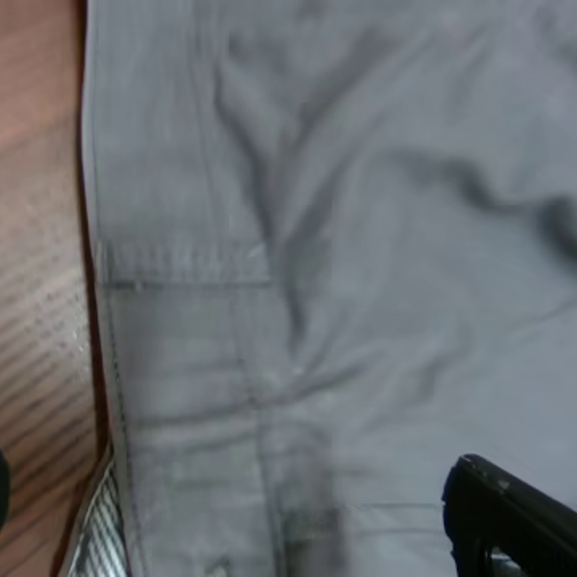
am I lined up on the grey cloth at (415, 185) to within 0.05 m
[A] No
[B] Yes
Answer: [A] No
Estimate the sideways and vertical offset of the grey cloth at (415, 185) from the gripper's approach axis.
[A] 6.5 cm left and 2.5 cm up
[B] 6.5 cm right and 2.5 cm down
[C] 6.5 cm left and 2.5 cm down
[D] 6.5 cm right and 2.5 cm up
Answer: [D] 6.5 cm right and 2.5 cm up
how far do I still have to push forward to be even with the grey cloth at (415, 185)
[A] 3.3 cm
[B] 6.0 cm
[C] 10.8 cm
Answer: [C] 10.8 cm
